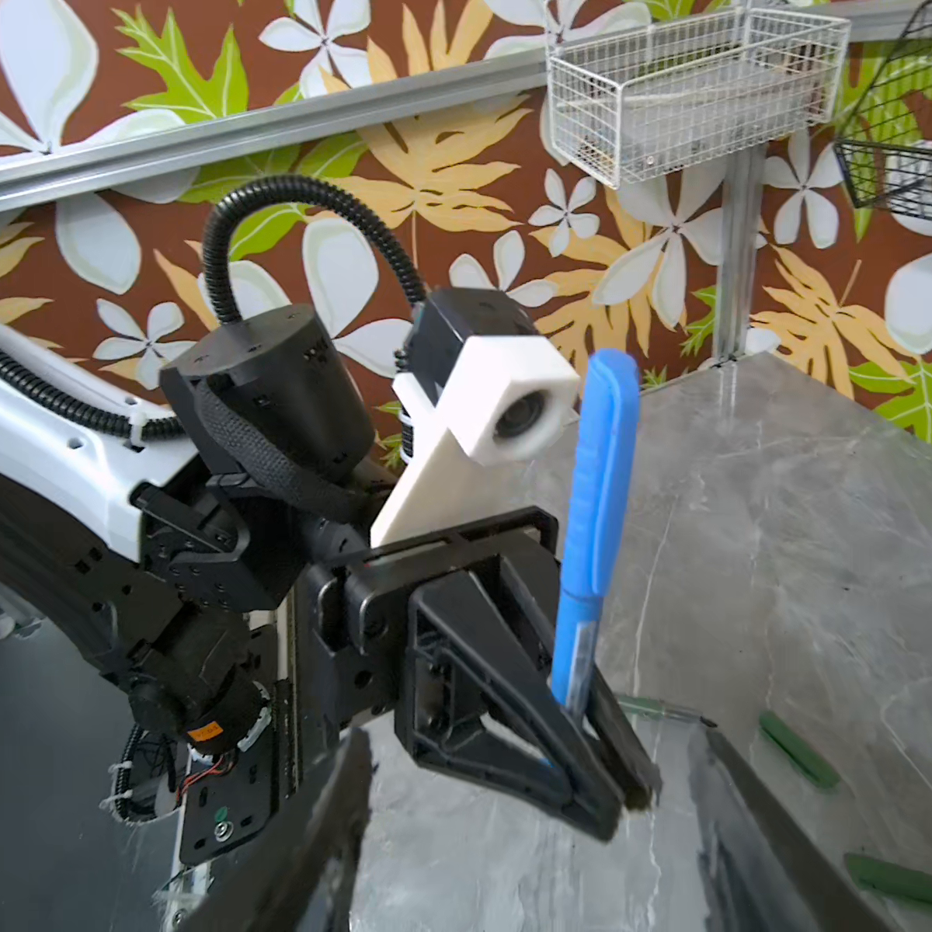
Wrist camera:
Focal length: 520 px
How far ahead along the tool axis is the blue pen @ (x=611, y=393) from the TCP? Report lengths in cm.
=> around 4.8 centimeters
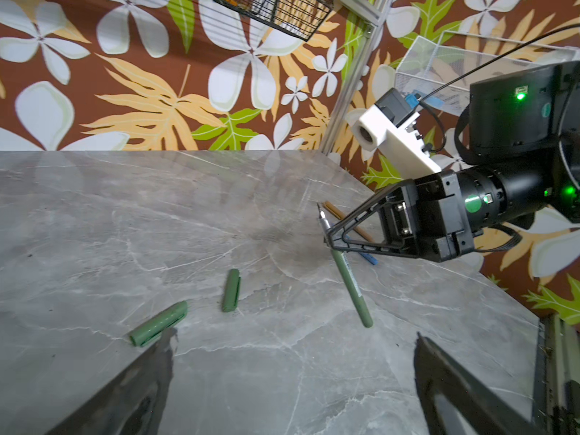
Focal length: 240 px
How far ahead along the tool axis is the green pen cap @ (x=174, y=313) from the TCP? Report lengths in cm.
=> around 13.1 centimeters
